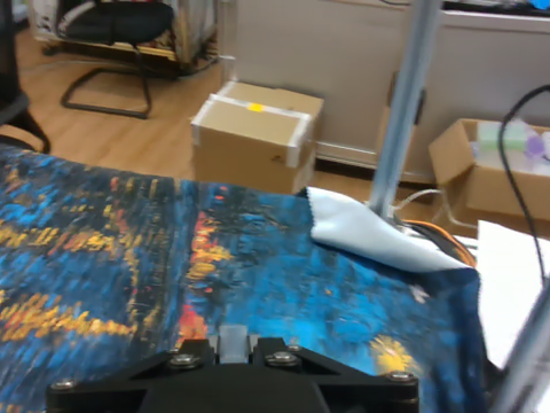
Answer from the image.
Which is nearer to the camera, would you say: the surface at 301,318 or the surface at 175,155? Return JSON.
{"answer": "surface at 301,318"}
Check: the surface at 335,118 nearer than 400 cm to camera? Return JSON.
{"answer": true}
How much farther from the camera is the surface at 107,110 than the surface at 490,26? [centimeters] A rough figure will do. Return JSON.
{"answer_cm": 91}
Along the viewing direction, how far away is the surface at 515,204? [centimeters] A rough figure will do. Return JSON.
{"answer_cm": 168}
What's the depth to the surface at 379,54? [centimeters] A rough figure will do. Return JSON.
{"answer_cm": 191}
